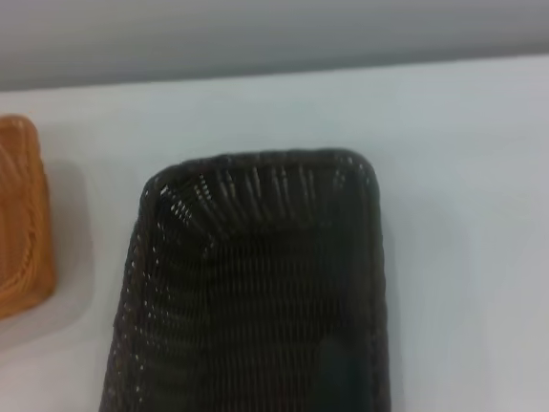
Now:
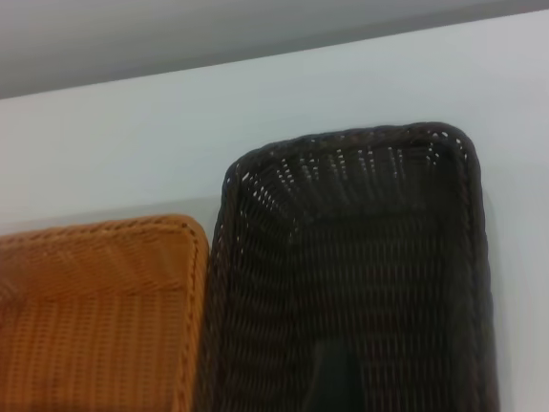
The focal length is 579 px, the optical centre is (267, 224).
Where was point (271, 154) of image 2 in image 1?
[190, 170]
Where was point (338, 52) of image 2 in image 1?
[257, 79]
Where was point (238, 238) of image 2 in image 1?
[154, 249]
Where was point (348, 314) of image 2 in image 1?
[258, 325]
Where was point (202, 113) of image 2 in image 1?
[123, 128]
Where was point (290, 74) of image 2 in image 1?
[211, 96]
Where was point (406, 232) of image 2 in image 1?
[314, 249]
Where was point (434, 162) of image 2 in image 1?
[341, 185]
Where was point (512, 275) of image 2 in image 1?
[406, 291]
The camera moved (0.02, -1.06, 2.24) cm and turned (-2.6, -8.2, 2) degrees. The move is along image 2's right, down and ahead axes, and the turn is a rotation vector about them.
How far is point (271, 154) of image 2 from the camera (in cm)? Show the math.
Match in image 1: (190, 170)
Lens distortion: small
Corrected for the turn = (190, 170) rotated by (2.6, 8.2, -2) degrees = (271, 145)
Disparity in y = 145 - 154 = -9 px, too small to triangulate
Depth by eye ≈ 48.3 cm
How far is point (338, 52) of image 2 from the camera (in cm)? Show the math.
Match in image 1: (257, 79)
Lens distortion: small
Corrected for the turn = (257, 79) rotated by (2.6, 8.2, -2) degrees = (335, 49)
Disparity in x = 335 - 338 = -3 px, too small to triangulate
Depth by eye ≈ 62.9 cm
